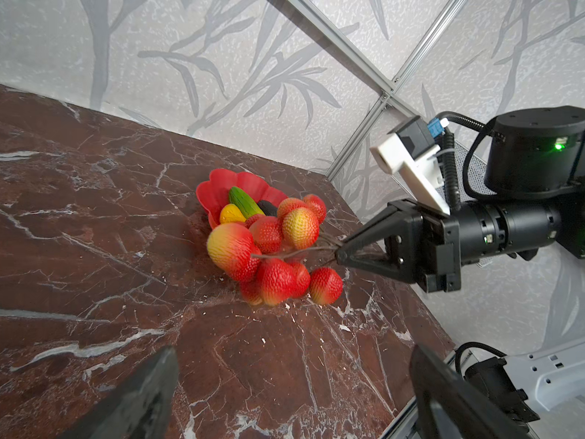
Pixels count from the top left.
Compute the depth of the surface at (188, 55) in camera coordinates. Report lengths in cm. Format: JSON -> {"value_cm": 56.4}
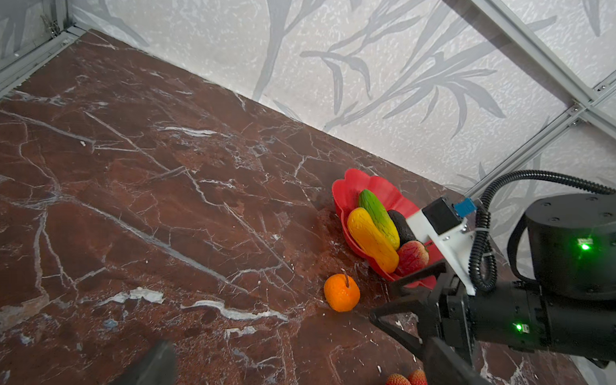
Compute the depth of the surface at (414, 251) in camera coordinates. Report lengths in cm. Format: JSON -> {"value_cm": 46.9}
